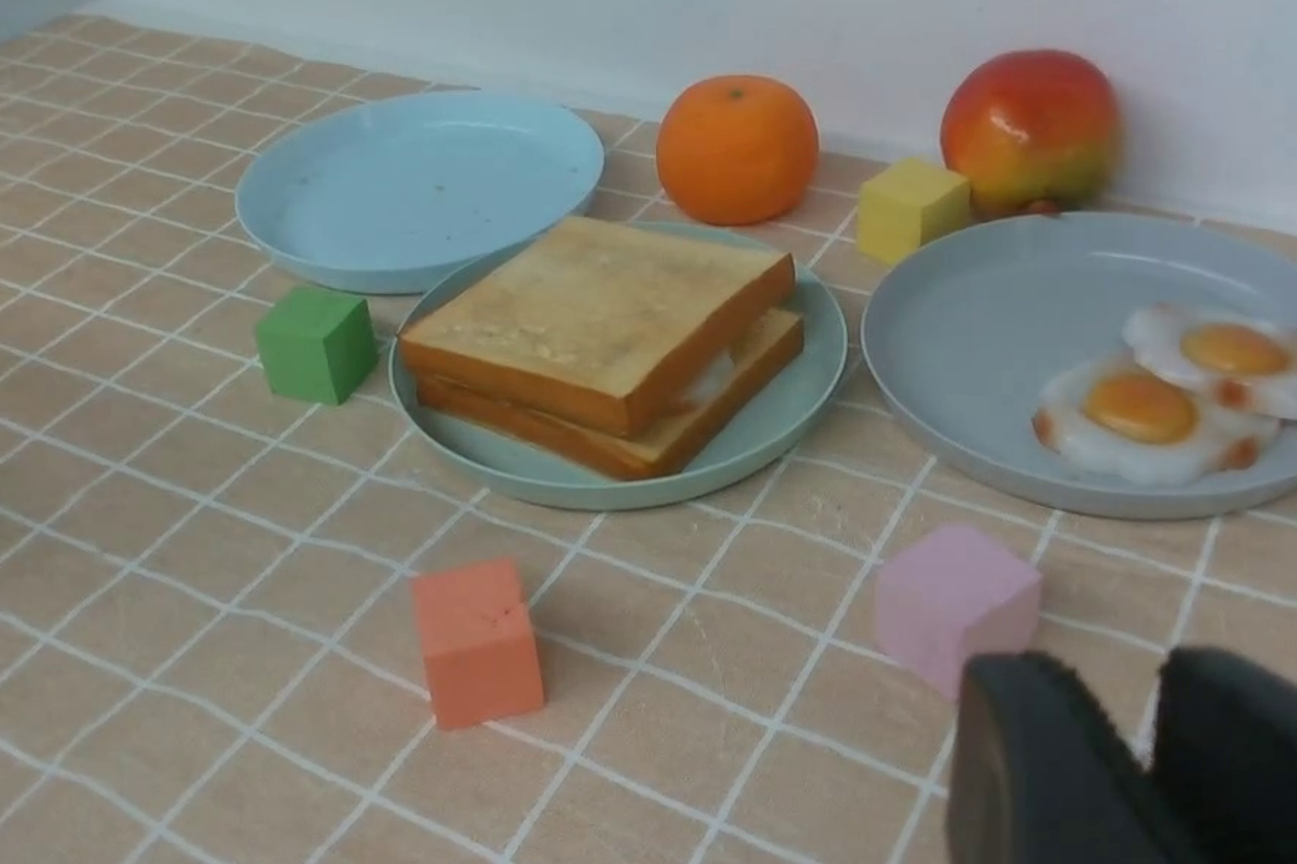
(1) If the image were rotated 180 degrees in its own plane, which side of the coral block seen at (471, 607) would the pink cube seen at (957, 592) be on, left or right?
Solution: left
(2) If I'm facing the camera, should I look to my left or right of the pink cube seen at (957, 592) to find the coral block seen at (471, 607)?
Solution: right
